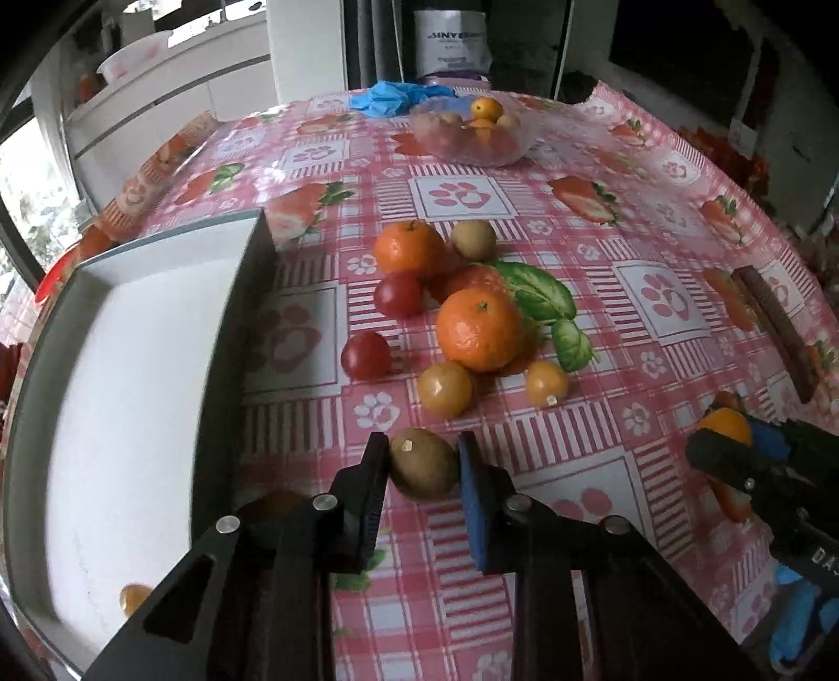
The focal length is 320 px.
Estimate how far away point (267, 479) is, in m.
0.123
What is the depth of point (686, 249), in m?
0.229
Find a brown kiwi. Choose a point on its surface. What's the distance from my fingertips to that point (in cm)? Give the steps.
Where the fingertips would meet: at (422, 442), depth ≈ 13.1 cm
Brown kiwi: at (423, 464), depth ≈ 10.5 cm
Ahead = object depth − fingertip depth = 10.5 − 13.1 = -2.6 cm
Right of the fingertips ≈ 0.0 cm
Down from the fingertips ≈ 0.1 cm
Straight-line distance = √(ahead² + right² + down²) = √((-2.6)² + 0.0² + 0.1²) = 2.6 cm
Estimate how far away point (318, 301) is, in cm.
17.5
